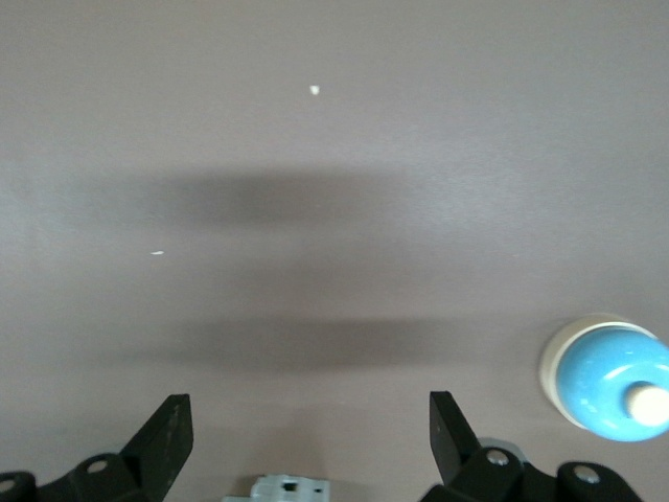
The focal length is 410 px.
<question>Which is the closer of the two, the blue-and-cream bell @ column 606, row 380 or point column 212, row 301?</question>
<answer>the blue-and-cream bell @ column 606, row 380</answer>
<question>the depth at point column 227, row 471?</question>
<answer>24.9 cm</answer>
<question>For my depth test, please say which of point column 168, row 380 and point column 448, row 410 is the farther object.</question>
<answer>point column 168, row 380</answer>
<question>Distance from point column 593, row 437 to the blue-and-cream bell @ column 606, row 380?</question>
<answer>6.2 cm</answer>
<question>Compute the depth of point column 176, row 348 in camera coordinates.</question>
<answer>24.1 cm</answer>
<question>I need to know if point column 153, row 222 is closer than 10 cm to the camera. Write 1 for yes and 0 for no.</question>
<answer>0</answer>
